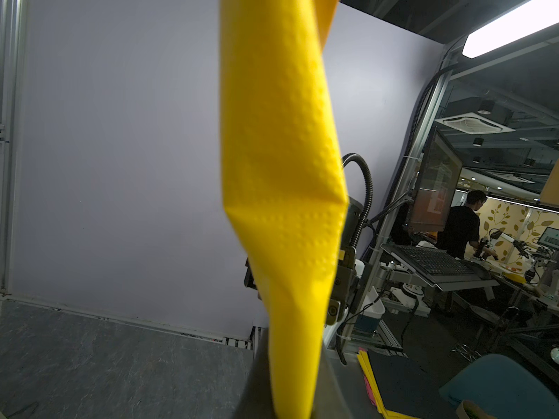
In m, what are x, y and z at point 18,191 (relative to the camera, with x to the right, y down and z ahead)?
(-0.682, -0.044, 0.633)

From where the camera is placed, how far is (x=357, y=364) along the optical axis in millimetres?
763

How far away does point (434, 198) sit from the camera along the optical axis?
0.624 metres

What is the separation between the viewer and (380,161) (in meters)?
0.688

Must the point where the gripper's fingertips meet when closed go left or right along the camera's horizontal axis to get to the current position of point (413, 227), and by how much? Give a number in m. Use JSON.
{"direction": "right", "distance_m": 0.328}

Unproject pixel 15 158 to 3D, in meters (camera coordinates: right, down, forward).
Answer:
(-0.665, -0.120, 0.609)

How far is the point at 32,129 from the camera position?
1.978 ft

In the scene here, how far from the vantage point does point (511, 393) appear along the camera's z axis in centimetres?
100.9

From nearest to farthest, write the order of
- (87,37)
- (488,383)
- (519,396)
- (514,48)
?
(514,48) < (87,37) < (519,396) < (488,383)

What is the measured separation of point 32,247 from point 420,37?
1.186m

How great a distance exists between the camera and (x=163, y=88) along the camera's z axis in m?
0.600

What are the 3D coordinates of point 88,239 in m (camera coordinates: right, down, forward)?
(-0.530, 0.078, 0.671)

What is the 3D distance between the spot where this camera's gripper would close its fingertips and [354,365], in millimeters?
821

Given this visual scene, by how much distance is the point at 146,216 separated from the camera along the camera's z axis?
667mm

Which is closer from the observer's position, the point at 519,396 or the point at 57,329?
the point at 57,329

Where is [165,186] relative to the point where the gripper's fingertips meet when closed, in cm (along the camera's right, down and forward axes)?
(-31.3, -10.8, 55.9)

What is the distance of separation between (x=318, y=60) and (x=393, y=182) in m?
0.731

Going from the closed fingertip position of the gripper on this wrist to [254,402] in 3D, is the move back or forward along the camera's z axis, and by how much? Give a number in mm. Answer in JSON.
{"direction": "back", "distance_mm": 35}

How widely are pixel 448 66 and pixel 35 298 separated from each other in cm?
128.1

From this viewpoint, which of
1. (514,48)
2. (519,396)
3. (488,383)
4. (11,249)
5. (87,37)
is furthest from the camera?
(488,383)

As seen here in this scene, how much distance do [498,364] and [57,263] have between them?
5.905 ft

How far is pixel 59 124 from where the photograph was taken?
604 millimetres

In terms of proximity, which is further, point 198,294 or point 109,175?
point 198,294

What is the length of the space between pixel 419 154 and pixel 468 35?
270 millimetres

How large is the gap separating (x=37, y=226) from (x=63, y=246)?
77mm

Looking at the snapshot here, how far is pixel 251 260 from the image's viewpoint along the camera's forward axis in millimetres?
63

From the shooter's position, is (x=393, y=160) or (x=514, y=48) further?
(x=393, y=160)
